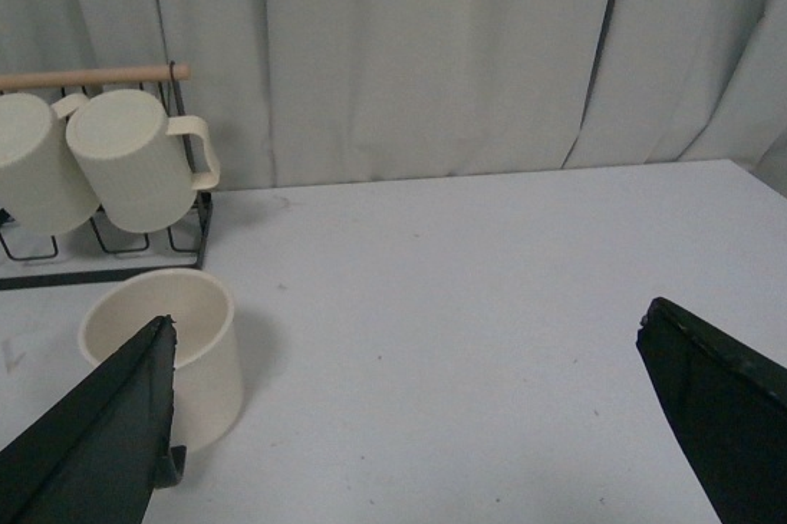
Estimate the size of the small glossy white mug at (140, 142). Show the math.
Real size ≈ 11.7 cm
Edge pixels: (112, 91), (182, 216)
Apparent size = √((182 - 112)² + (216 - 91)²) = 143 px
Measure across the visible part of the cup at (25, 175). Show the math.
Real size ≈ 11.2 cm
Edge pixels: (16, 93), (31, 230)
Apparent size = √((31 - 16)² + (230 - 93)²) = 138 px
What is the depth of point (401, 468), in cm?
35.4
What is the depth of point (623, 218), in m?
0.587
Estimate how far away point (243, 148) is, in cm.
61.3
